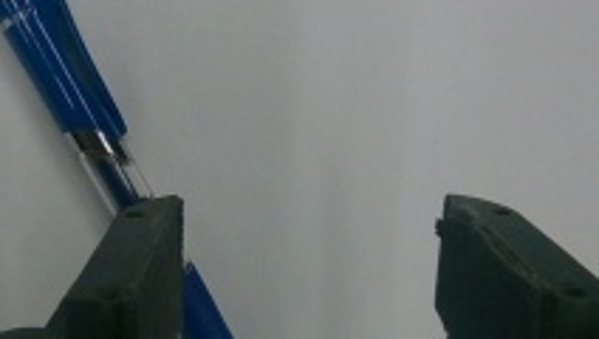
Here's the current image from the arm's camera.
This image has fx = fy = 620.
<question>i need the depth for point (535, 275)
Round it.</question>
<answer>0.08 m</answer>
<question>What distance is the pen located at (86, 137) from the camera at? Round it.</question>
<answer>0.14 m</answer>
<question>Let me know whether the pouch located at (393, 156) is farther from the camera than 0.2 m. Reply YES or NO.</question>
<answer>not in the image</answer>
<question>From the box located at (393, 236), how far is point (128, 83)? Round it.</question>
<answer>not visible</answer>
